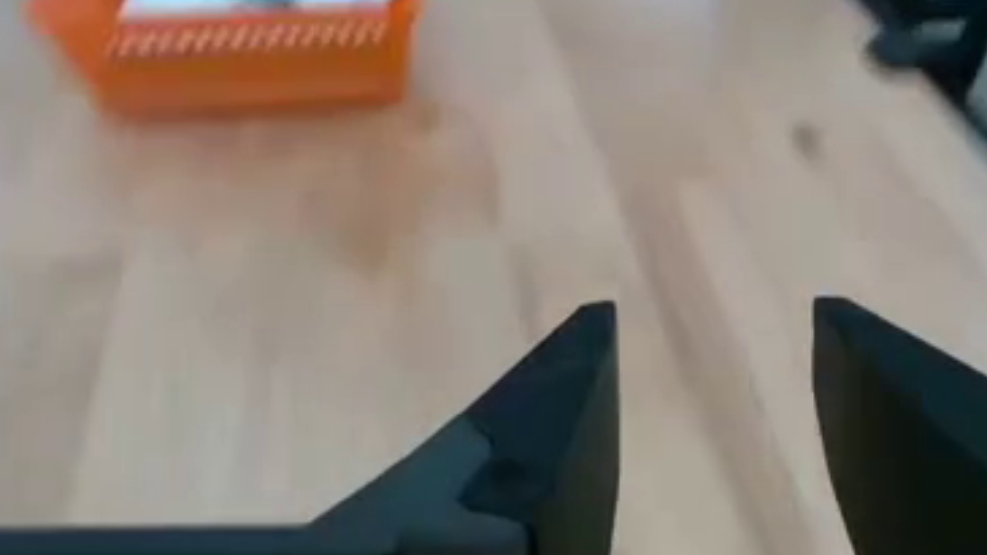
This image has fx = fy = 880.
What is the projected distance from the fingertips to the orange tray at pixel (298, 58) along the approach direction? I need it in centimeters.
27.2 centimeters

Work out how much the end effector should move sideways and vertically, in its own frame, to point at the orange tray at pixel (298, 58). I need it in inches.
left: 6.0 inches, down: 1.0 inches

